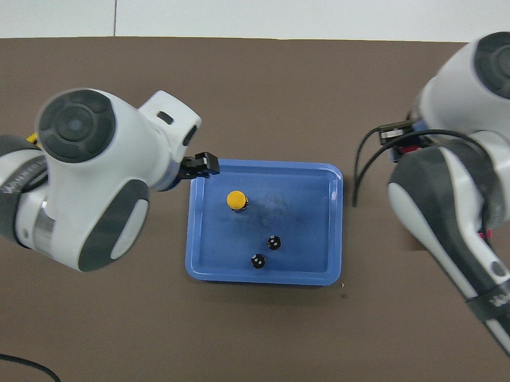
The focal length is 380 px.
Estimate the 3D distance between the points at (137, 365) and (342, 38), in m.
0.872
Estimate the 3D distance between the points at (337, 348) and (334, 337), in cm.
2.5
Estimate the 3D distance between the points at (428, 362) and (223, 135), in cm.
67.1
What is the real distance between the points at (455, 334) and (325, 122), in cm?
54.4
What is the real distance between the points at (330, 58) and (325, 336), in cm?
63.2
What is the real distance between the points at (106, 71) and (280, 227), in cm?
54.4
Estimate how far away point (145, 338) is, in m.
0.822
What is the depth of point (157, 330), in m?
0.826
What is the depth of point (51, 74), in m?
0.888
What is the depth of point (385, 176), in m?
0.866
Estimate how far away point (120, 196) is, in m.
0.360
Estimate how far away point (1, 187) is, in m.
0.362
